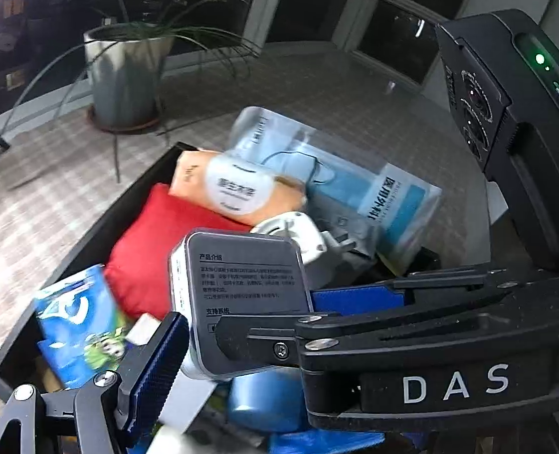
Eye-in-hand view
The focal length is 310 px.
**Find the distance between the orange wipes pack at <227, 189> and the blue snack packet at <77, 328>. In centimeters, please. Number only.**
17.3

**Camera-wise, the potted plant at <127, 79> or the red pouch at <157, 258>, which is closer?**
red pouch

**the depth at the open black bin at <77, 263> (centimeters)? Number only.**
23.6

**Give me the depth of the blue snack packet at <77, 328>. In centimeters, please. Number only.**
17.6

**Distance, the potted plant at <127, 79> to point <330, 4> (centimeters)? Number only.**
121.7

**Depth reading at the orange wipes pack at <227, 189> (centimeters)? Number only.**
27.3

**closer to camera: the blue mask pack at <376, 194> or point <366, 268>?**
point <366, 268>

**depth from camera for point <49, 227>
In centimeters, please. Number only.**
29.5

